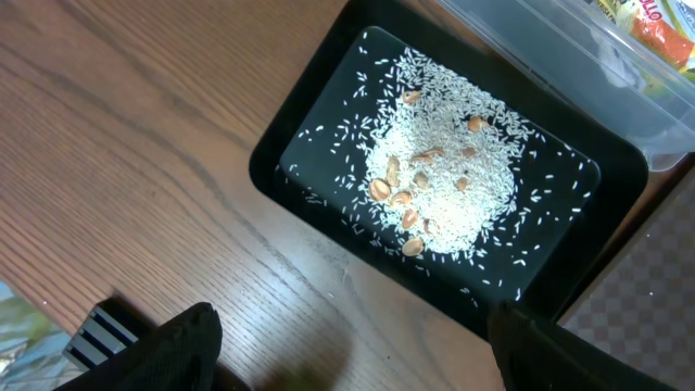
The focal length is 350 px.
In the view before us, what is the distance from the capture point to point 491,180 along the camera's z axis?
30.8 cm

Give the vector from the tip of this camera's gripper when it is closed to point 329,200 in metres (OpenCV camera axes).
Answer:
(-0.018, -0.030, 0.226)

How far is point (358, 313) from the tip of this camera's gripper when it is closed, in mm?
242

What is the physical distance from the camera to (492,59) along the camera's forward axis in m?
0.286

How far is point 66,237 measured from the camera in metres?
0.346

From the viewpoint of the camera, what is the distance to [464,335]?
0.318 metres

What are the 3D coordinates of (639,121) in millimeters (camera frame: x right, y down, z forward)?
(237, -62, 286)

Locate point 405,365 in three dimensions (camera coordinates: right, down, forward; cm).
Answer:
(5.1, 15.6, 32.3)

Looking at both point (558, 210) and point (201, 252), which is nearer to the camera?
point (558, 210)

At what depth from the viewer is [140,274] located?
34.1 cm

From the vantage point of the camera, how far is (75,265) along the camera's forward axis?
346mm

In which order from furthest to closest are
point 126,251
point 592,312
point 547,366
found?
1. point 126,251
2. point 592,312
3. point 547,366

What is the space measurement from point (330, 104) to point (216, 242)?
0.168m

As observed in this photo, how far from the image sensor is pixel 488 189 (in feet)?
1.012

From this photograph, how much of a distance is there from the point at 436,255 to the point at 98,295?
331 millimetres

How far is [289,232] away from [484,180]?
0.597ft

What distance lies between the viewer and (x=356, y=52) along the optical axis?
1.040ft

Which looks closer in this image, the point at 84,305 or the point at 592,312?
the point at 592,312

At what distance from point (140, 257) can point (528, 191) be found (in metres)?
0.367

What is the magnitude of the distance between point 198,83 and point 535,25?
0.970ft

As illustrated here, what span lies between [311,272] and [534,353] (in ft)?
0.893

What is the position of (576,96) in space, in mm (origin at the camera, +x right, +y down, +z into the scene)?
(192, -85, 297)

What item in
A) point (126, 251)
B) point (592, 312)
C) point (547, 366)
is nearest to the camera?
point (547, 366)

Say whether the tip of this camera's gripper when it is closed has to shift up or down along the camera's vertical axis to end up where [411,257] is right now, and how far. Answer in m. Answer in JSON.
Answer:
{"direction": "down", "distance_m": 0.021}

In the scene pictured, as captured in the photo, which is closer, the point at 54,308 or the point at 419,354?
the point at 419,354

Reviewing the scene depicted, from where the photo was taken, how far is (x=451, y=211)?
12.23 inches

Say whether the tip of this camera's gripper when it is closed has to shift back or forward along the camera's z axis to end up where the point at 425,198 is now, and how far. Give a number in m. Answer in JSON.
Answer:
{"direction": "forward", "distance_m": 0.217}
